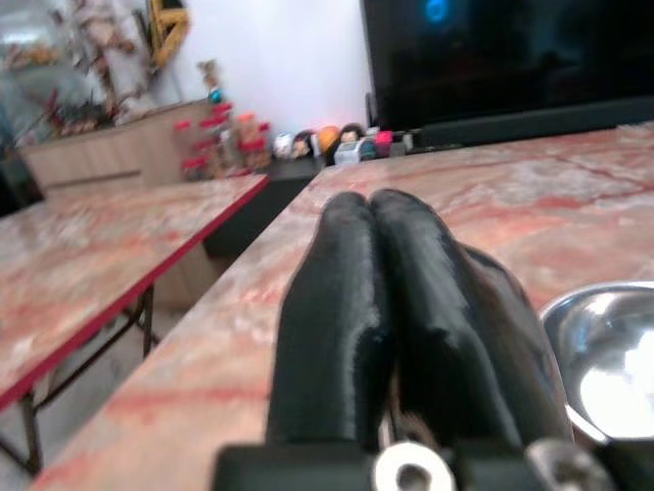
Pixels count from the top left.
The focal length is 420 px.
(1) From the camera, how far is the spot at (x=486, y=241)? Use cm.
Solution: The camera is 52.4 centimetres from the spot at (x=486, y=241).
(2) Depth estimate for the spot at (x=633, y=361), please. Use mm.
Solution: Roughly 292 millimetres from the viewpoint.
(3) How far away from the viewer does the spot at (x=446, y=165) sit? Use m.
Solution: Maybe 0.860 metres.
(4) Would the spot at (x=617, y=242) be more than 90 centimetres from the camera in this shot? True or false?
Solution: False
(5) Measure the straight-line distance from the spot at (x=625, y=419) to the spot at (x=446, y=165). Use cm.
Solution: About 65.8 centimetres.
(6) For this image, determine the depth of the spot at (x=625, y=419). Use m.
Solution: Somewhere near 0.262 metres.
